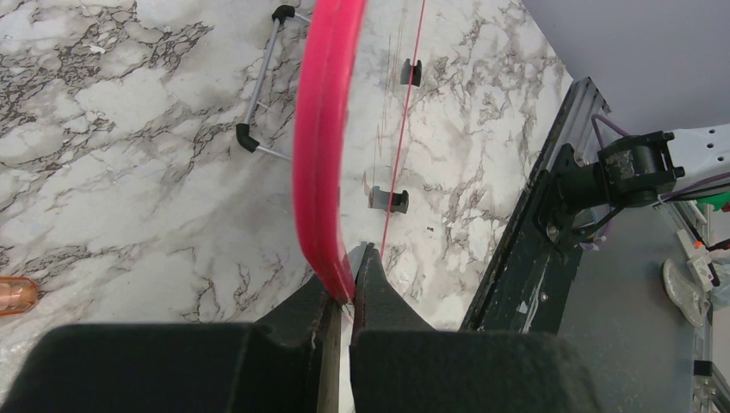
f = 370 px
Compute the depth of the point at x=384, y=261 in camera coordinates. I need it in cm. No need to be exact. From where the picture was taken, the point at x=384, y=261 is about 36 centimetres away.
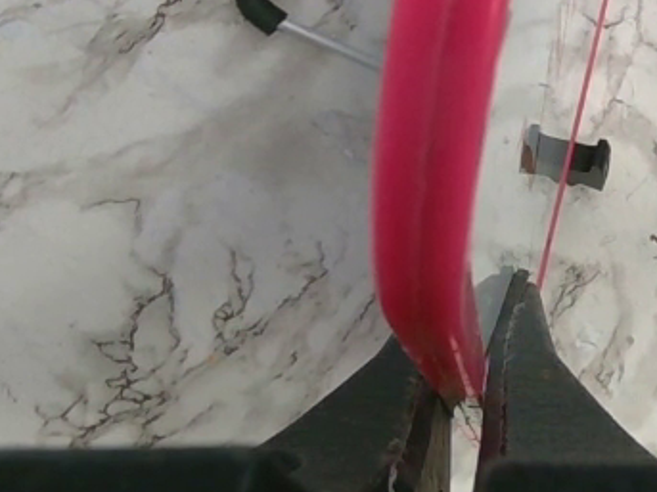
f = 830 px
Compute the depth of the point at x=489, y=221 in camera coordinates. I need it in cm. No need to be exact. From where the picture was taken, the point at x=489, y=221 is about 35 centimetres away.
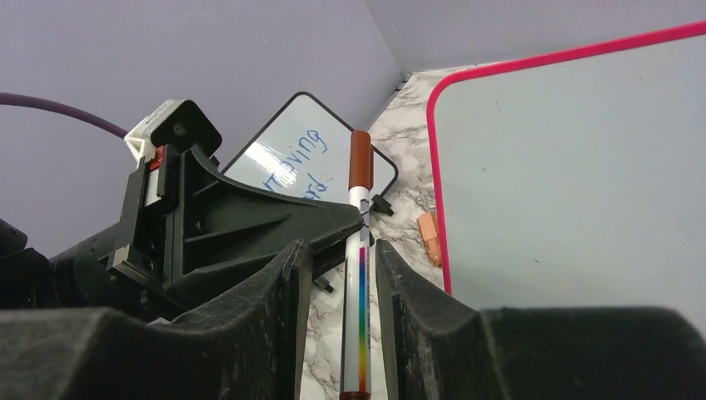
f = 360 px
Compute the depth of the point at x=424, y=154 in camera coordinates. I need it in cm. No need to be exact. From where the picture was taken, the point at x=424, y=154 is about 62 centimetres away.
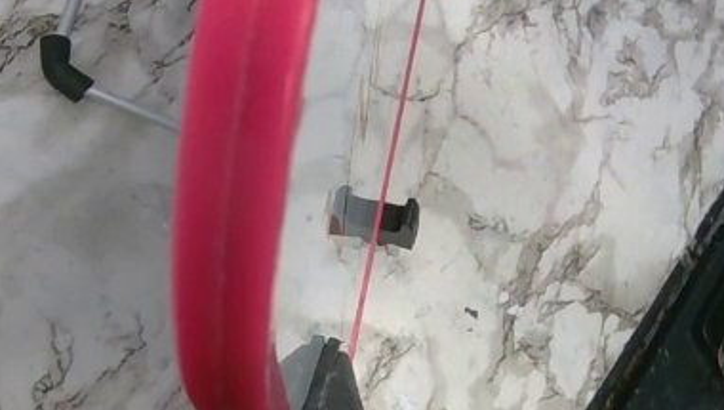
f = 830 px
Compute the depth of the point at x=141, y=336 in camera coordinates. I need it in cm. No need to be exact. From where the picture was taken, the point at x=141, y=336 is about 30 centimetres away.
